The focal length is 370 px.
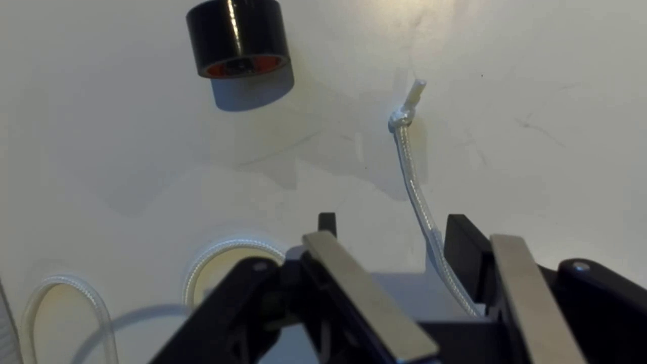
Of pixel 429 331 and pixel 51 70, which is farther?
pixel 51 70

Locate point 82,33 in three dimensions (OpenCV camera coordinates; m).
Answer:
(-0.142, -0.088, 0.218)

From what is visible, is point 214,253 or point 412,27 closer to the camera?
point 412,27

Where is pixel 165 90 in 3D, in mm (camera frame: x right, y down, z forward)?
(-93, -54, 215)

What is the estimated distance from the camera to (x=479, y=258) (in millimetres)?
115

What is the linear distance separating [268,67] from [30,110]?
0.518 feet

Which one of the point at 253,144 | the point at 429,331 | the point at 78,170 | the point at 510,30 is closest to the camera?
the point at 429,331

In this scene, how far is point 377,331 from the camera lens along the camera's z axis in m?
0.077

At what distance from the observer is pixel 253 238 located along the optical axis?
0.220m

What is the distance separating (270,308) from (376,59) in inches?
5.52

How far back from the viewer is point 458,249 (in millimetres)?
135

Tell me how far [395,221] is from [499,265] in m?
0.103

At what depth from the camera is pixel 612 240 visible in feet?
0.615

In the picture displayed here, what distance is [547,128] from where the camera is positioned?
185 millimetres

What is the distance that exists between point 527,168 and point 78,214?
0.266 m

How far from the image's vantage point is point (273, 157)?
0.211 m

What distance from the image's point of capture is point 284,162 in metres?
0.211

